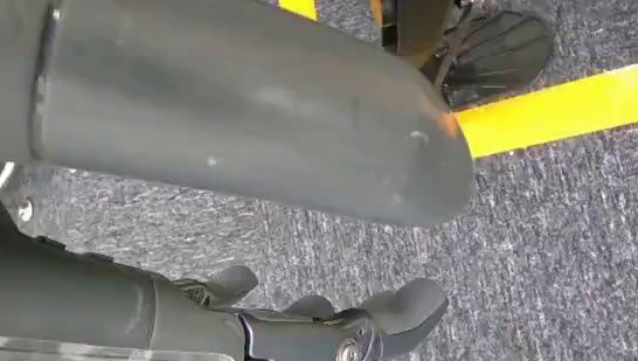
camera-to-surface at [489, 80] distance: 22 inches
the surface at [499, 188]–the surface at [133, 249] distance: 24 inches
the surface at [557, 327] observed depth: 20 inches
camera-to-surface at [531, 254] distance: 21 inches
line length the surface at [489, 80] to the surface at [624, 21]: 5 inches
estimated depth of the surface at [133, 249]: 34 inches
the surface at [499, 188] z-depth: 22 inches
